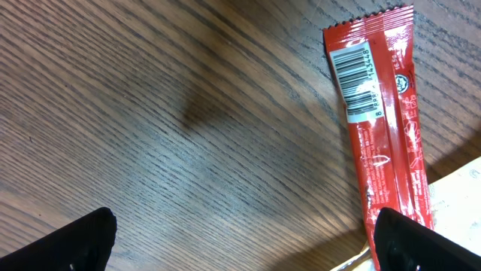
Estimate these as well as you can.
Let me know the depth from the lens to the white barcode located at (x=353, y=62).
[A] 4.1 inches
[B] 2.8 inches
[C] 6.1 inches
A
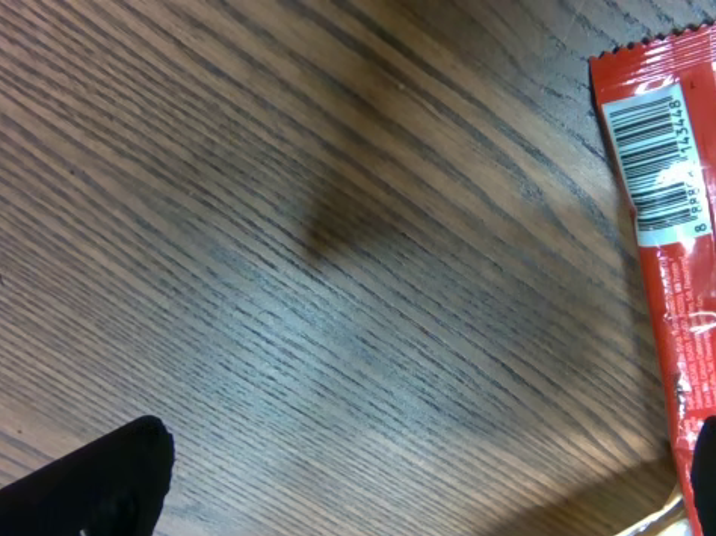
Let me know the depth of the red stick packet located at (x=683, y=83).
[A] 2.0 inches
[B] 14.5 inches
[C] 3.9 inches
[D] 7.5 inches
C
